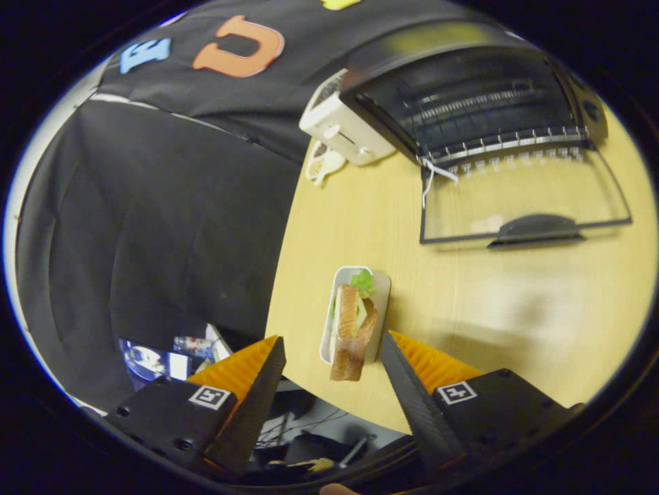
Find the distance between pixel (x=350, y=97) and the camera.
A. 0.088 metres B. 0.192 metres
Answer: B
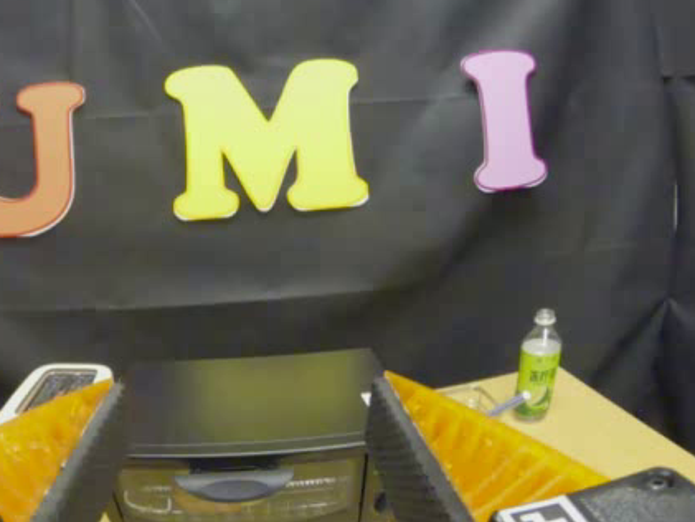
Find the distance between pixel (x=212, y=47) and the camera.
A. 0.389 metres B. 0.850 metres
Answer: B
